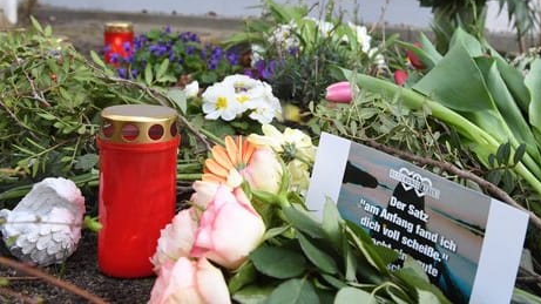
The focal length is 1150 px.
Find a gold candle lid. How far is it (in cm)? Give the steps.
Location: (137, 125)
Edge pixels: (101, 125), (175, 123)
Apparent span = √((175 − 101)² + (125 − 123)²) = 74 px
Real span ≈ 6.0 cm
Depth = focal length × real span ÷ apparent span = 1150 × 6.0 ÷ 74 = 93.2 cm
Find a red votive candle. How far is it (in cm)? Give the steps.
Location: (135, 186)
Edge pixels: (126, 277), (143, 105)
Apparent span = √((143 − 126)² + (277 − 105)²) = 173 px
Real span ≈ 14.3 cm
Depth = focal length × real span ÷ apparent span = 1150 × 14.3 ÷ 173 = 95.1 cm
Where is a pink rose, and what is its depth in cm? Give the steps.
Location: (228, 229)
Edge pixels: (217, 263), (241, 189)
Apparent span = √((241 − 217)² + (263 − 189)²) = 78 px
Real span ≈ 5.4 cm
Depth = focal length × real span ÷ apparent span = 1150 × 5.4 ÷ 78 = 79.6 cm
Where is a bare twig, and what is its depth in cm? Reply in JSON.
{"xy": [496, 193], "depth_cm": 85.0}
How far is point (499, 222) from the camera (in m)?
0.78
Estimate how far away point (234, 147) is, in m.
0.94
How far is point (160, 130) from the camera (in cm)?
93.5
